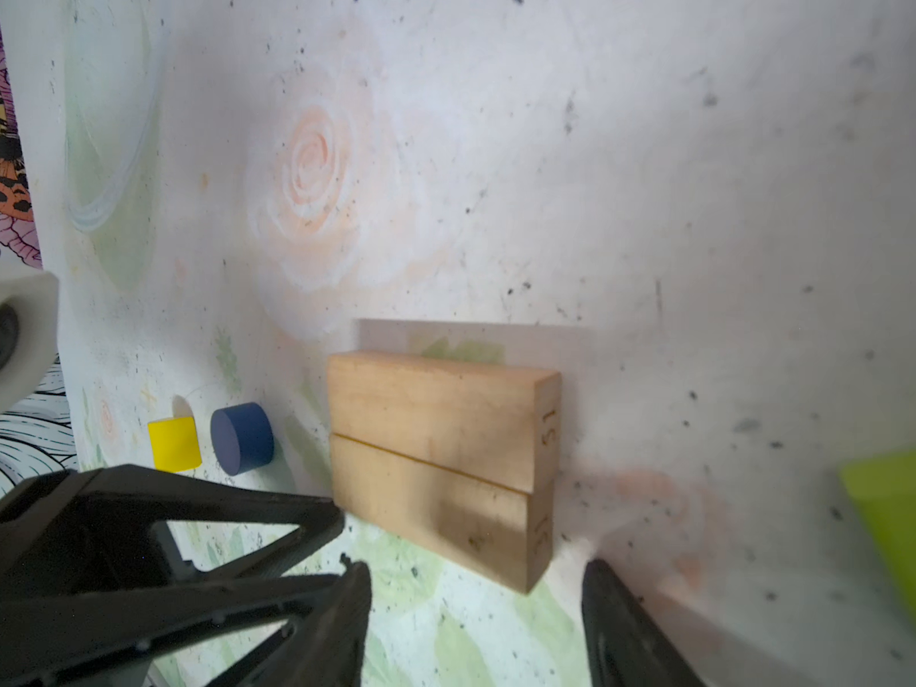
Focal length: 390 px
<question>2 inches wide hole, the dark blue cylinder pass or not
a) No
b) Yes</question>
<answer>b</answer>
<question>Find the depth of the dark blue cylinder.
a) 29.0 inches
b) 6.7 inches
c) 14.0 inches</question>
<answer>b</answer>
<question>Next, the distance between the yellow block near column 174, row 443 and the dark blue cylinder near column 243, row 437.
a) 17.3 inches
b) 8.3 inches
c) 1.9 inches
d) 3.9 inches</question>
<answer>d</answer>
